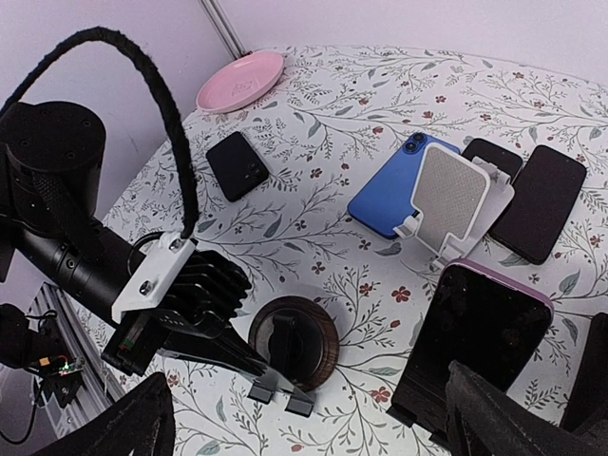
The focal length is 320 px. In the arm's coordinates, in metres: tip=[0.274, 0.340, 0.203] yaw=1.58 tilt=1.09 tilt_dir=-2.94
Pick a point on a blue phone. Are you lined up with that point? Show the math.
Blue phone: at (394, 185)
Going straight down, the gripper lands at: (387, 408)
Gap right in the picture: about 0.040 m
Gap up in the picture: about 0.230 m
Picture right, in the arm's axes = (cos(yaw), sin(yaw)) = (cos(1.58), sin(1.58)) = (-0.009, 1.000)
Picture up, in the arm's axes = (-sin(yaw), cos(yaw)) = (-1.000, -0.009)
Move = gap right * picture right + gap up * picture up = 0.040 * (-0.009, 1.000) + 0.230 * (-1.000, -0.009) = (-0.230, 0.038) m
New position = tip + move = (0.274, 0.340) + (-0.230, 0.038) = (0.044, 0.378) m
Length of the move = sqrt((-0.230)^2 + 0.038^2) = 0.233 m
Lined up (within 0.02 m)? 0.233 >= 0.02, so no
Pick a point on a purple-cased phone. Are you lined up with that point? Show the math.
Purple-cased phone: at (476, 332)
Going straight down, the gripper lands at: (387, 408)
Gap right in the picture: about 0.070 m
Gap up in the picture: about 0.031 m
Picture right, in the arm's axes = (cos(yaw), sin(yaw)) = (cos(1.58), sin(1.58)) = (-0.009, 1.000)
Picture up, in the arm's axes = (-sin(yaw), cos(yaw)) = (-1.000, -0.009)
Move = gap right * picture right + gap up * picture up = 0.070 * (-0.009, 1.000) + 0.031 * (-1.000, -0.009) = (-0.032, 0.070) m
New position = tip + move = (0.274, 0.340) + (-0.032, 0.070) = (0.242, 0.410) m
Length of the move = sqrt((-0.032)^2 + 0.070^2) = 0.077 m
Lined up (within 0.02 m)? 0.077 >= 0.02, so no
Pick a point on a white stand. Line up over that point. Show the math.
White stand: at (451, 199)
Going straight down, the gripper lands at: (387, 408)
Gap right in the picture: about 0.084 m
Gap up in the picture: about 0.147 m
Picture right, in the arm's axes = (cos(yaw), sin(yaw)) = (cos(1.58), sin(1.58)) = (-0.009, 1.000)
Picture up, in the arm's axes = (-sin(yaw), cos(yaw)) = (-1.000, -0.009)
Move = gap right * picture right + gap up * picture up = 0.084 * (-0.009, 1.000) + 0.147 * (-1.000, -0.009) = (-0.148, 0.083) m
New position = tip + move = (0.274, 0.340) + (-0.148, 0.083) = (0.126, 0.423) m
Length of the move = sqrt((-0.148)^2 + 0.083^2) = 0.170 m
Lined up to begin with (within 0.02 m)? 0.170 >= 0.02, so no
